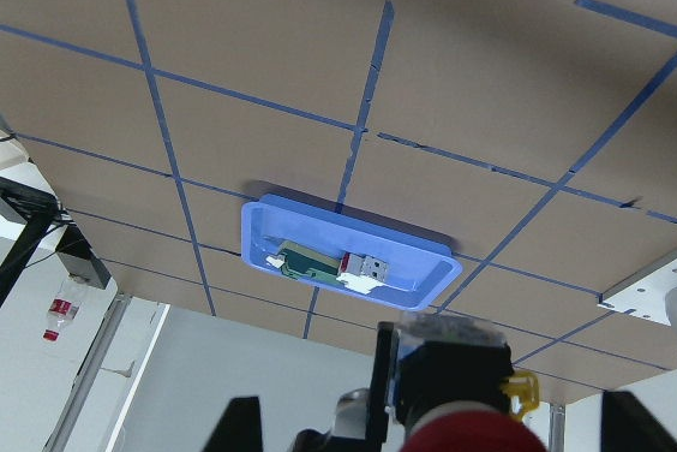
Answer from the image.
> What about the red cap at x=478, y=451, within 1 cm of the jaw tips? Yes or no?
No
